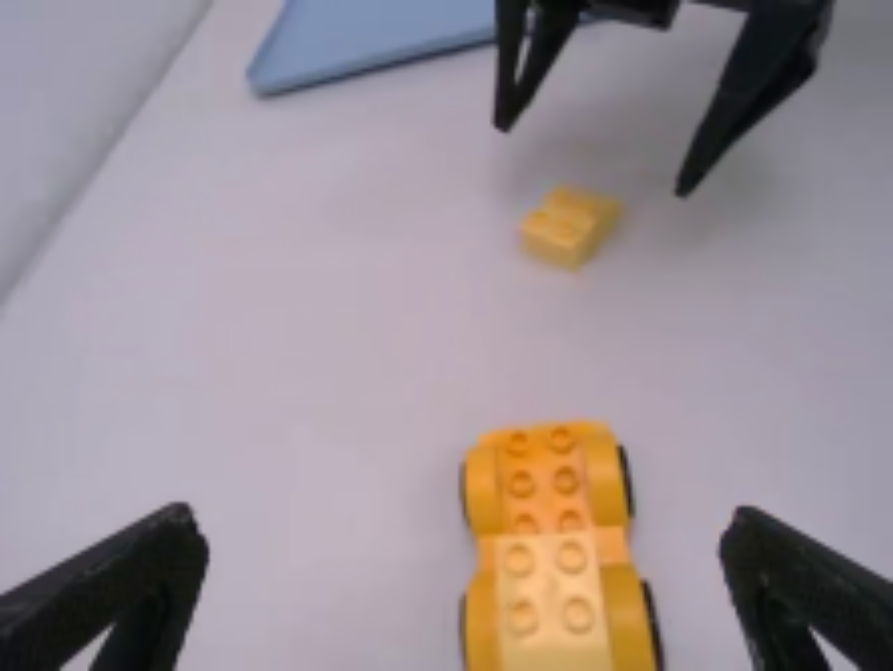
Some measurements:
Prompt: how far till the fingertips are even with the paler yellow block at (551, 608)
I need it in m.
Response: about 0.039 metres

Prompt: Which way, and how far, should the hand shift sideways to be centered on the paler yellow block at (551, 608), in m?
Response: 0.027 metres to the right

